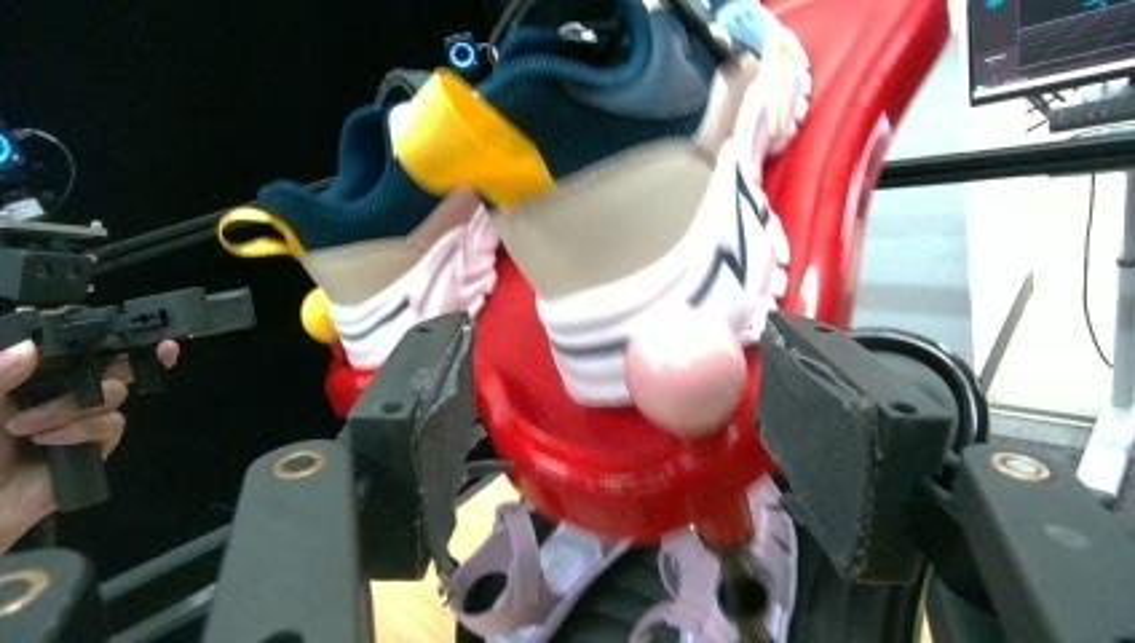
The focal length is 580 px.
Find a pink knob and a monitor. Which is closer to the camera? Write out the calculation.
Pink knob: pixel (689, 384), depth ≈ 13.9 cm
Monitor: pixel (1053, 44), depth ≈ 118.1 cm
Comparison: 13.9 < 118.1
Closer to the camera: pink knob
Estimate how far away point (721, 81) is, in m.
0.186
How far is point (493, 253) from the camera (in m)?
0.291
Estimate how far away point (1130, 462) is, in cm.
124.3
